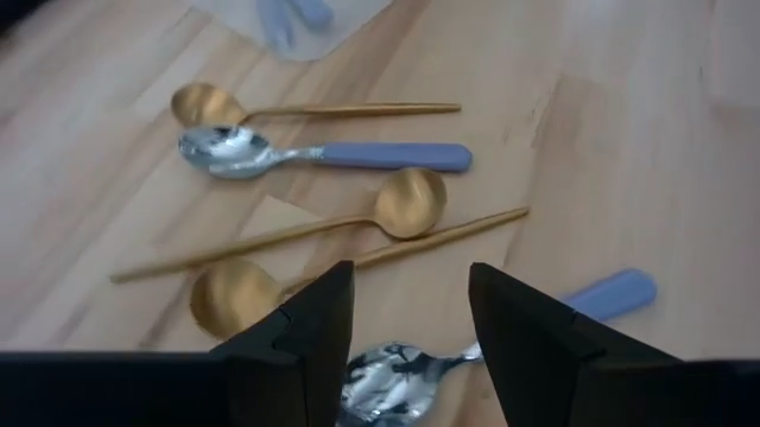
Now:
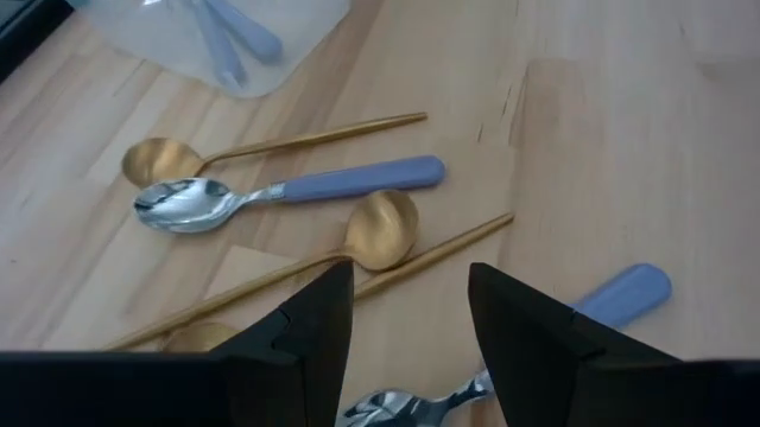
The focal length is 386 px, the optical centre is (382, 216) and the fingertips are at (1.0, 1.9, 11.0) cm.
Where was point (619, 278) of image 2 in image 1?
[611, 279]
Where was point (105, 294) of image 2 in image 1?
[139, 222]
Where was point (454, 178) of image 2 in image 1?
[479, 168]
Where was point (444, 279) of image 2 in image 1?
[461, 256]
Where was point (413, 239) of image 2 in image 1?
[438, 215]
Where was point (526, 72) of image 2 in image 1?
[556, 87]
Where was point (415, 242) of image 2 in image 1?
[439, 219]
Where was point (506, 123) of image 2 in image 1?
[531, 128]
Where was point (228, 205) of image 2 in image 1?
[268, 158]
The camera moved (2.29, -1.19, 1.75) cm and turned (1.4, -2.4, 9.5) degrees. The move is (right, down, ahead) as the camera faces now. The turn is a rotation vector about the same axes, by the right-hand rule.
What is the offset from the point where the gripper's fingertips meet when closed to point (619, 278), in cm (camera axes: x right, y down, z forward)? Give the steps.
In image 1: (611, 279)
Lens distortion: small
With the camera's turn undone = (611, 279) rotated by (-1.4, 2.4, -9.5) degrees = (643, 249)
Disparity in y = 249 − 278 = -29 px
Pixels from centre = 249 − 216 = 33 px
Depth = (focal length × move down − pixels from centre × move ahead) / disparity = (386 × (-1.19) − 33 × 1.75) / (-29) = (-459.34 − 57.75) / (-29) = -517.09 / (-29) = 17.8 cm
Right of the camera = (x − centre x) × depth / focal length = (619 − 382) × 17.8 / 386 = 10.9 cm
Down from the camera = (y − centre y) × depth / focal length = (278 − 216) × 17.8 / 386 = 2.9 cm
From the fingertips = (right, down, depth) − fingertips = (10.9, 2.9, 17.8) − (1.0, 1.9, 11.0) = (9.9, 1.0, 6.8) cm
Between the fingers? no
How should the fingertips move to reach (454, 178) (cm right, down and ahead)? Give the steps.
In image 1: (479, 168)
Lens distortion: small
With the camera's turn undone = (479, 168) rotated by (-1.4, 2.4, -9.5) degrees = (487, 160)
Disparity in x = 487 − 454 = 33 px
Pixels from centre = 487 − 382 = 105 px
Depth = (focal length × move right − pixels from centre × move ahead) / disparity = (386 × 2.29 − 105 × 1.75) / 33 = (883.94 − 183.75) / 33 = 700.19 / 33 = 21.2 cm
Right of the camera = (x − centre x) × depth / focal length = (454 − 382) × 21.2 / 386 = 4.0 cm
Down from the camera = (y − centre y) × depth / focal length = (178 − 216) × 21.2 / 386 = -2.1 cm
From the fingertips = (right, down, depth) − fingertips = (4.0, -2.1, 21.2) − (1.0, 1.9, 11.0) = (3.0, -4.0, 10.2) cm
Between the fingers? no
